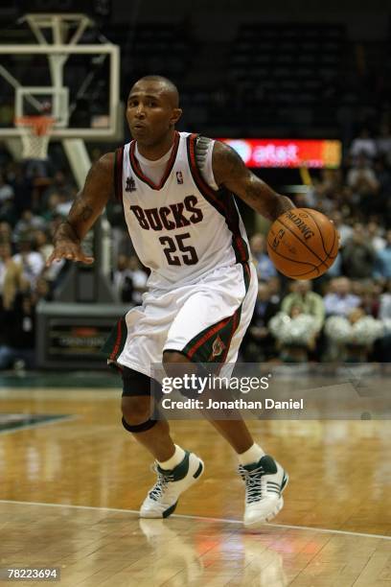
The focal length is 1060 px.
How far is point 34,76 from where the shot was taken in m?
14.0

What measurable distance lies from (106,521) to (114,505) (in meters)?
0.43

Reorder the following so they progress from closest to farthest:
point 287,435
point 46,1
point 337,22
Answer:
point 287,435
point 46,1
point 337,22

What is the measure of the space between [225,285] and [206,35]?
21345 millimetres

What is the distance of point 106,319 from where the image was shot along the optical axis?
46.7 ft

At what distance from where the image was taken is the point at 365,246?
1501cm

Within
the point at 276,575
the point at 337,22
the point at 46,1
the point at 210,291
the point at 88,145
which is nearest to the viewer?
the point at 276,575

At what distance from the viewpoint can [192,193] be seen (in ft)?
15.7

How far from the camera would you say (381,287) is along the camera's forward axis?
13945 millimetres

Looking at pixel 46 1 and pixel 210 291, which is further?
pixel 46 1

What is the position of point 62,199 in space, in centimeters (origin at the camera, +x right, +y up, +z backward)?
(-225, 158, -1791)

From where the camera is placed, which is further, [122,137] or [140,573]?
[122,137]

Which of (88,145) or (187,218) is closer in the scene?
(187,218)

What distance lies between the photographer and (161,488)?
5.06m

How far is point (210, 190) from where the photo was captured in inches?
189

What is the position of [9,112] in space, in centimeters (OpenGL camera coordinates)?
(-245, 237, -1388)

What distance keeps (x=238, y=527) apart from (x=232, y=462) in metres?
2.01

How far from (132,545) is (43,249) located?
11652 mm

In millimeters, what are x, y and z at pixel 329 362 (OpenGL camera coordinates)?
(1652, -847, -13047)

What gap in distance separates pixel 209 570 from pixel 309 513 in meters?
1.29

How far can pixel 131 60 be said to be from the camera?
2400 cm

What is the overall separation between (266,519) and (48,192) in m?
14.6

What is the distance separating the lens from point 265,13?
990 inches
